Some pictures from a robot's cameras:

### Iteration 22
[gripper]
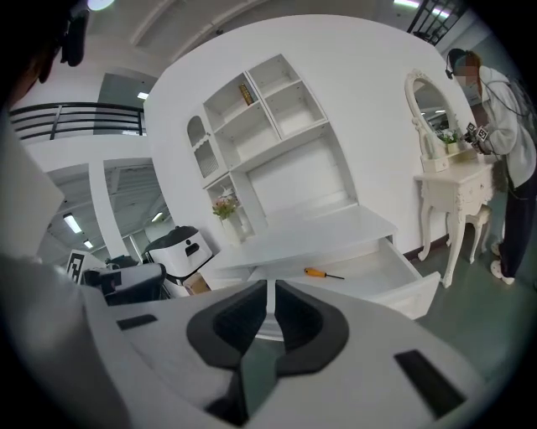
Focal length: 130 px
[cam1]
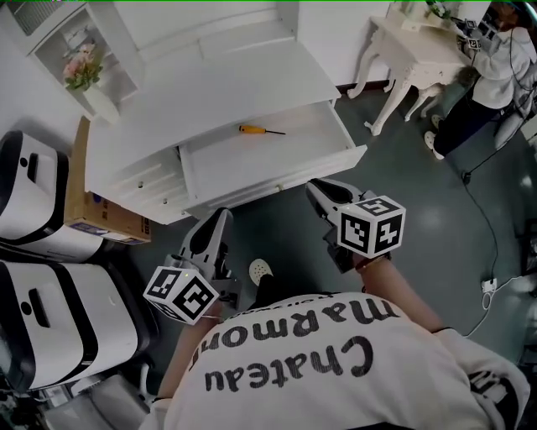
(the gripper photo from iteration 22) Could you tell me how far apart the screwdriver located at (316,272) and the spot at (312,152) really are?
About 809 mm

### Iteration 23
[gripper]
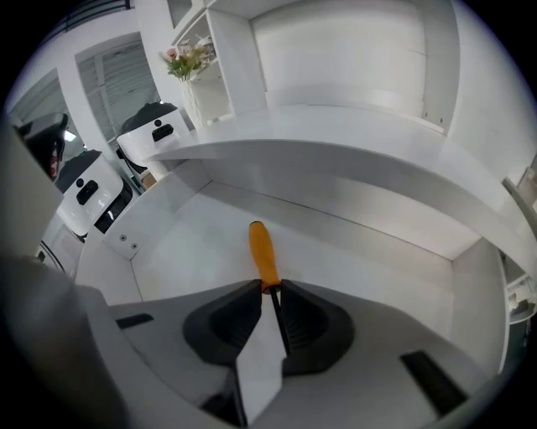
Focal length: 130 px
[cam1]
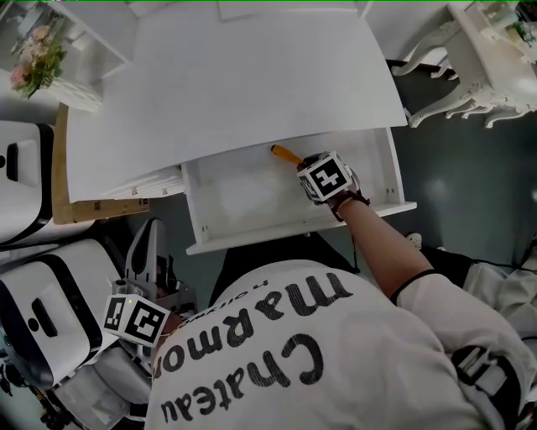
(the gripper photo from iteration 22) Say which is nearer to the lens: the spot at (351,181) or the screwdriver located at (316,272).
The screwdriver located at (316,272)
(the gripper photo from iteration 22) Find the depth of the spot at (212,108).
About 817 mm
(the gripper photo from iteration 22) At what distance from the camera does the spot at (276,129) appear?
About 664 mm
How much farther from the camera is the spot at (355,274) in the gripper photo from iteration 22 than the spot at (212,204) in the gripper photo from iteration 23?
134 mm
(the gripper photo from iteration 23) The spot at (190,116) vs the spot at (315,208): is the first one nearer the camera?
Nope
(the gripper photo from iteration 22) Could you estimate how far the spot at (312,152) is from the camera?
About 849 mm
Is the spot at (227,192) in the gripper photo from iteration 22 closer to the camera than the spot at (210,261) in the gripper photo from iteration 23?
Nope
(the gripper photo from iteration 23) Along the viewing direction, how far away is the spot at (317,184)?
About 159 mm
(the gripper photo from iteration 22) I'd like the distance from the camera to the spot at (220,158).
About 813 mm
